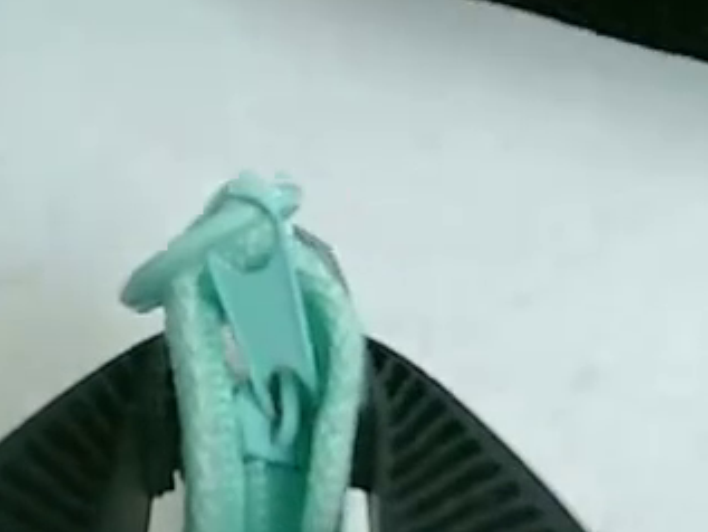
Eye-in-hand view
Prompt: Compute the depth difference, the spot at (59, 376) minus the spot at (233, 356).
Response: 8.3 in more distance.

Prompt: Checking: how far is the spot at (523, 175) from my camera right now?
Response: The spot at (523, 175) sits about 15.6 in away.

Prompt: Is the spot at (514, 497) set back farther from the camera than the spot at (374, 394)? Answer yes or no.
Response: No.

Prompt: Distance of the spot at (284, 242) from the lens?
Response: About 5.2 in from the camera.

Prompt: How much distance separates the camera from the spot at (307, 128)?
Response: It's 16.0 in away.

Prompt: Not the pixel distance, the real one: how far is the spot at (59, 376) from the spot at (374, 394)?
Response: Best guess: 9.4 in.

